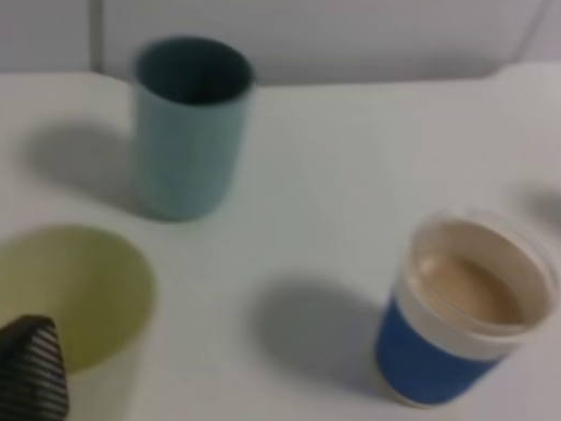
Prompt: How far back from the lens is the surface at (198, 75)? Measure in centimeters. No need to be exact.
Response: 47cm.

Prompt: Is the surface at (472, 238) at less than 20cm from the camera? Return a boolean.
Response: False

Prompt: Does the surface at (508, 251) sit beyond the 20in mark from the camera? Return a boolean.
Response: False

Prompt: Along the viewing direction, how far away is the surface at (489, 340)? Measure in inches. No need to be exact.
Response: 13in.

